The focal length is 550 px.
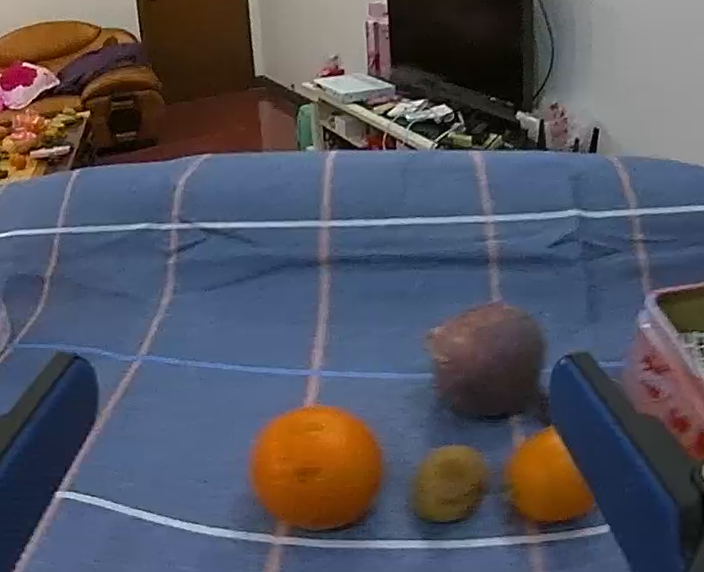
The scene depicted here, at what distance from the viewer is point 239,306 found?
29.1cm

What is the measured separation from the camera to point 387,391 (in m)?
0.25

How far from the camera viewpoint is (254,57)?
413.2 cm

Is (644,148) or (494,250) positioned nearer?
(494,250)

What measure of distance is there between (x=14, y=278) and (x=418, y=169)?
0.892 ft

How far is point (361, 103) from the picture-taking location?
197.5cm

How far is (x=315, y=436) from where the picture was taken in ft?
0.60

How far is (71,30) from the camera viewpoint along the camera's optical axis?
311.7cm

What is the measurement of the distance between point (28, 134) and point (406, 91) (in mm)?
1429

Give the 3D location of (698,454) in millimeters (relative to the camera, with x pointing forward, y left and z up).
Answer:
(167, -128, -67)

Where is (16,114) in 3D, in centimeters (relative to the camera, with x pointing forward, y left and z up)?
(244.6, 181.4, 87.0)

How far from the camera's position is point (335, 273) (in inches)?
11.61

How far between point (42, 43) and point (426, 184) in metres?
3.78

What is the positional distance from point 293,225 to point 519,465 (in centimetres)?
18.3

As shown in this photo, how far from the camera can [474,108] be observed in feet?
5.24

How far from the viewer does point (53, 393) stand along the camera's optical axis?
0.09m

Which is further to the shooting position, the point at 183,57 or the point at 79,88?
the point at 183,57

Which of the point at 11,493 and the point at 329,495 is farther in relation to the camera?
the point at 329,495

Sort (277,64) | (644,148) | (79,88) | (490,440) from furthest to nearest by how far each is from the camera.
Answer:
1. (277,64)
2. (79,88)
3. (644,148)
4. (490,440)

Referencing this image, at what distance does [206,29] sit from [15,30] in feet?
4.97

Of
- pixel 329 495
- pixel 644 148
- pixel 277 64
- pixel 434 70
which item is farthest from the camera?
pixel 277 64

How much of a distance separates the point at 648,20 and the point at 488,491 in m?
1.36

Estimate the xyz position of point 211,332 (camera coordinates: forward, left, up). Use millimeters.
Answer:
(280, 73, -25)
